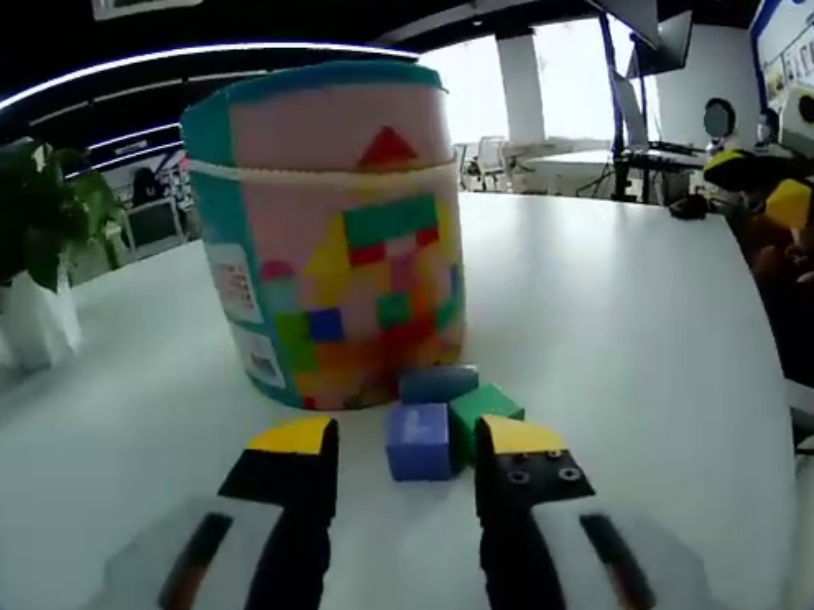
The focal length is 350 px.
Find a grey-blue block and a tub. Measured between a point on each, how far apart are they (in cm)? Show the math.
Grey-blue block: pixel (438, 383), depth ≈ 18.5 cm
Tub: pixel (324, 232), depth ≈ 17.0 cm
Gap in the image plane ≈ 10.1 cm
Depth gap = 18.5 - 17.0 = 1.5 cm
Total distance = sqrt(gap in the image plane^2 + depth gap^2) = sqrt(10.1^2 + 1.5^2) = 10.2 cm
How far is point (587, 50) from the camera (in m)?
3.41
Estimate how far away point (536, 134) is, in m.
4.33
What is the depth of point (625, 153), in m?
0.74
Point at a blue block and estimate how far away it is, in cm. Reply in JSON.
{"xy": [418, 443], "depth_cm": 14.3}
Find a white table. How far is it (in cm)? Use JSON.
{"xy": [638, 314], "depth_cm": 25.5}
